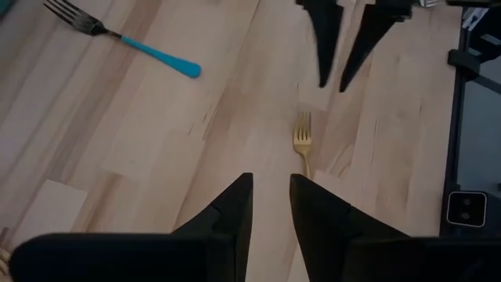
the gold fork at (302, 142) lateral side relative to the gripper	right
the gold fork at (302, 142) forward offset from fingertips along the tool axis	20.3 cm
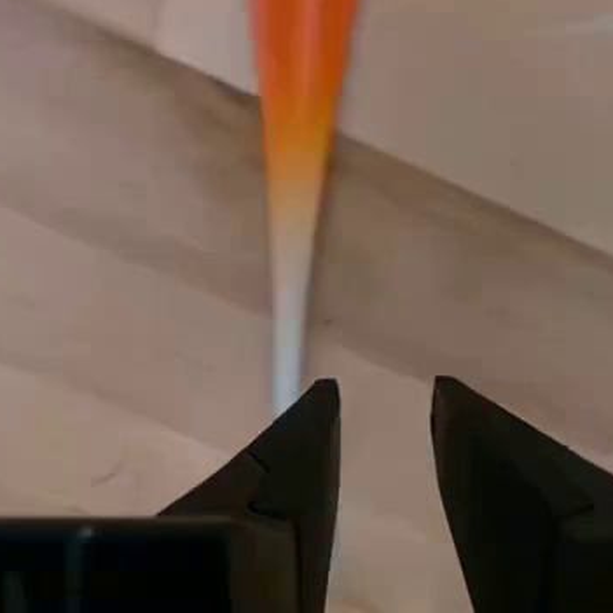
the orange-handled fork at (299, 142) lateral side relative to the gripper	left
the orange-handled fork at (299, 142) forward offset from fingertips along the tool axis	1.3 cm
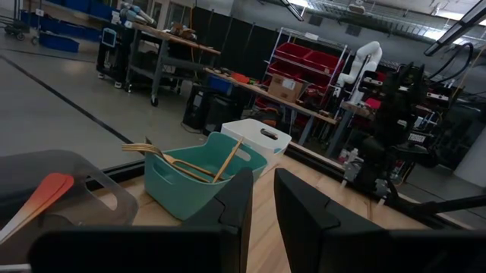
the orange handle at (42, 192) lateral side relative to the gripper	left
the orange handle at (42, 192) forward offset from fingertips along the tool axis	12.3 cm
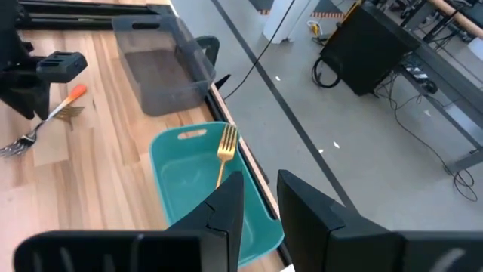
the gold fork at (226, 145) lateral side relative to the gripper	left
the gold fork at (226, 145) forward offset from fingertips along the tool axis	27.0 cm
